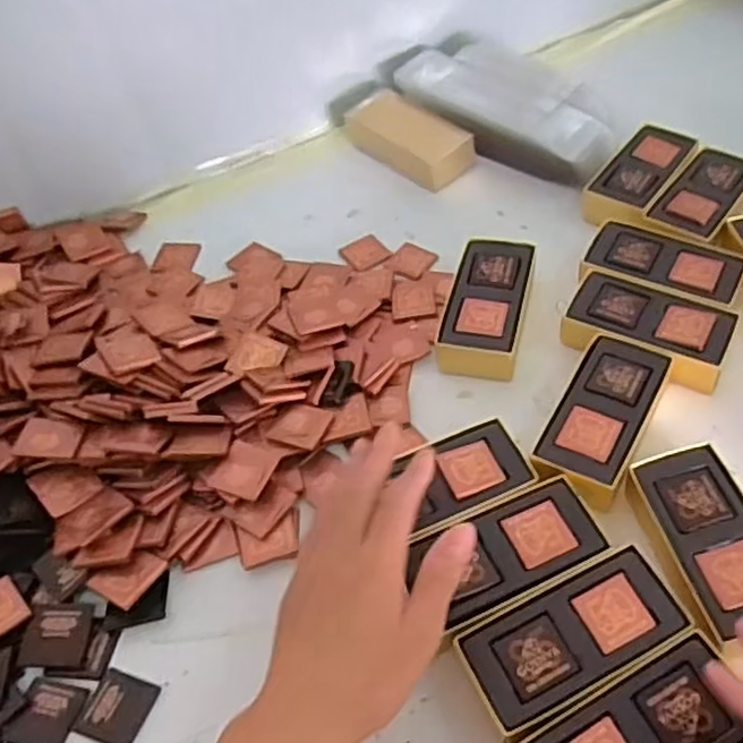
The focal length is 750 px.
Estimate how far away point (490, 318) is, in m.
0.539
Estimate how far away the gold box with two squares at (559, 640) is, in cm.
39.6
